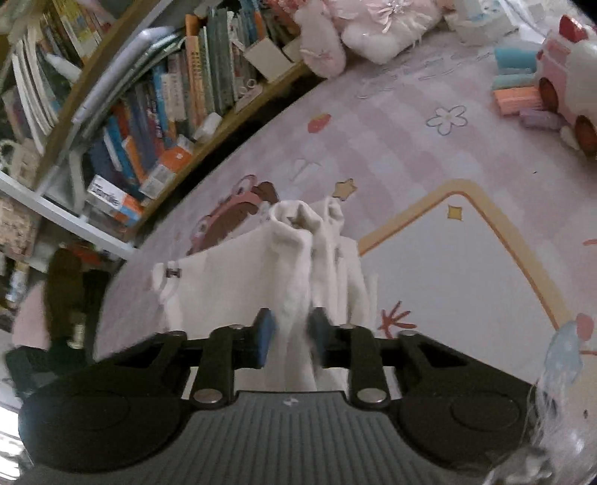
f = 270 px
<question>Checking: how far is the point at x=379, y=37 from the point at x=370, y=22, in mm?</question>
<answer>26 mm</answer>
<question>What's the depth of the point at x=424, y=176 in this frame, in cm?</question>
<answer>20.7 cm</answer>
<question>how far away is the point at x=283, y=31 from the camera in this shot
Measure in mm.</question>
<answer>378 mm</answer>
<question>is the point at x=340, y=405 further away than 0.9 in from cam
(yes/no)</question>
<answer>Yes</answer>
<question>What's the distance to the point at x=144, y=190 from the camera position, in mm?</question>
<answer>539 mm</answer>
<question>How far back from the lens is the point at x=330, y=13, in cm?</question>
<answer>27.5 cm</answer>
